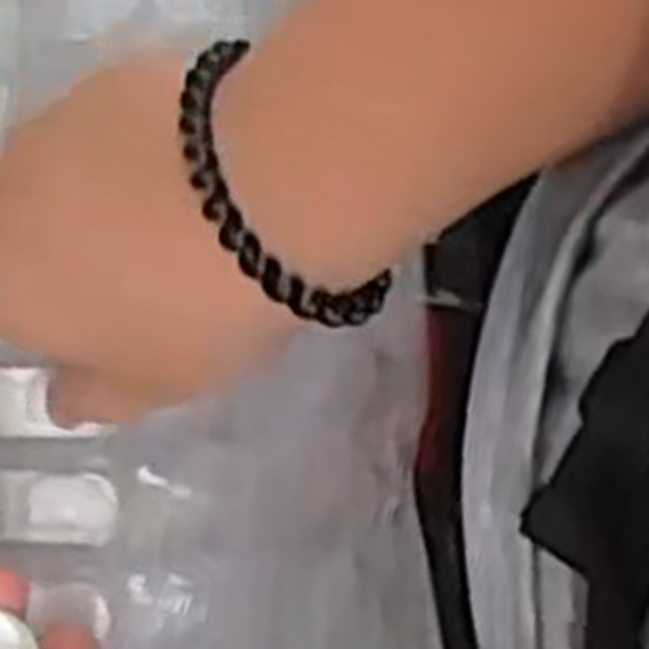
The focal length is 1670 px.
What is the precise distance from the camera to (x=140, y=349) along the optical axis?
0.414m

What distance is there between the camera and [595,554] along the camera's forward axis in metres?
0.359

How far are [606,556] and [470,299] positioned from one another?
0.113m

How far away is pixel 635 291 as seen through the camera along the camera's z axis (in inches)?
14.35

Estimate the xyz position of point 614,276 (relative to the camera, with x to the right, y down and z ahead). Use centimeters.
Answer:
(6.3, -1.1, 37.1)

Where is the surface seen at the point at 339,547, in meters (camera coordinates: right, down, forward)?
(0.004, 0.061, 0.467)

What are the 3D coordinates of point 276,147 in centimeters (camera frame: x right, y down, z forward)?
(-1.1, -4.1, 38.1)

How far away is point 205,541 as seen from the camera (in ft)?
1.548

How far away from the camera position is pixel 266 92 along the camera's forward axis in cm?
38.1

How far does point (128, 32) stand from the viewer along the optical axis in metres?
0.516

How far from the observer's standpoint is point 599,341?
37.3 cm

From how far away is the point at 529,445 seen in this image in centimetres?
38.6

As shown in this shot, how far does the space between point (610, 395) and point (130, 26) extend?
22.8 cm

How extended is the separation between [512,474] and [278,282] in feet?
0.228

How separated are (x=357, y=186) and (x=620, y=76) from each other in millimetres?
63

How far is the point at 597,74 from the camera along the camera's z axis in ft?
1.225

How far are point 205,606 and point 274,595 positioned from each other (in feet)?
0.063
